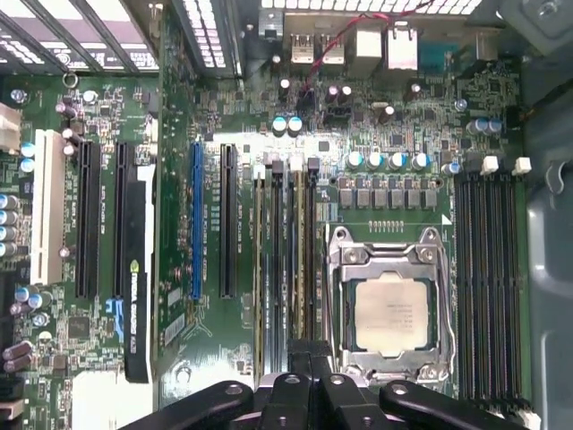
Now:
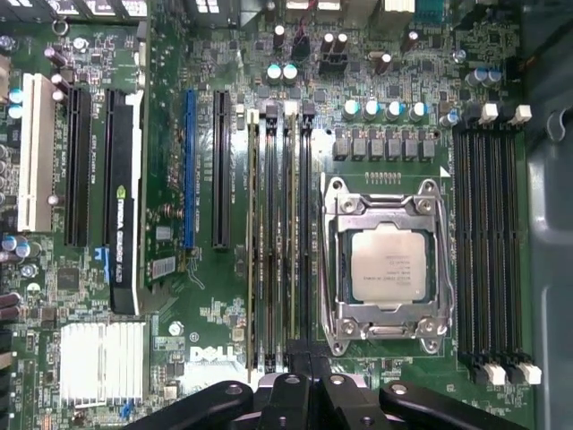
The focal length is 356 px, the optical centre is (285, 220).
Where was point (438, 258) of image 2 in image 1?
[439, 305]
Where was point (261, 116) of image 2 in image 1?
[267, 167]
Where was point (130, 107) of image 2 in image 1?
[143, 183]
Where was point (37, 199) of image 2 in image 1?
[48, 252]
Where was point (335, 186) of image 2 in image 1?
[339, 235]
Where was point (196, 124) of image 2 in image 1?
[203, 174]
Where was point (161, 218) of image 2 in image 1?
[172, 284]
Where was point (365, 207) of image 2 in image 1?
[369, 256]
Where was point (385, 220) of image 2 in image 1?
[388, 270]
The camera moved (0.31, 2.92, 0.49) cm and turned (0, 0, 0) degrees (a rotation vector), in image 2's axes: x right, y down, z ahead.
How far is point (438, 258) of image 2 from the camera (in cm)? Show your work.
Same point in image 1: (439, 305)
Lens distortion: small
With the camera's turn undone = (439, 305) rotated by (0, 0, 0) degrees = (439, 305)
Disparity in y = 305 - 258 = 47 px
Pixels from centre = 305 - 220 = 85 px
Depth = (focal length * move down - pixels from centre * move ahead) / disparity = (356 * 2.92 - 85 * 0.49) / 47 = (1039.52 - 41.65) / 47 = 997.87 / 47 = 21.2 cm
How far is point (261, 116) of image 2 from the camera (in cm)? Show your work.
Same point in image 1: (267, 167)
Lens distortion: small
With the camera's turn undone = (267, 167) rotated by (0, 0, 0) degrees = (267, 167)
Disparity in y = 167 - 116 = 51 px
Pixels from centre = 167 - 220 = -53 px
Depth = (focal length * move down - pixels from centre * move ahead) / disparity = (356 * 2.92 - (-53) * 0.49) / 51 = (1039.52 - (-25.97)) / 51 = 1065.49 / 51 = 20.9 cm
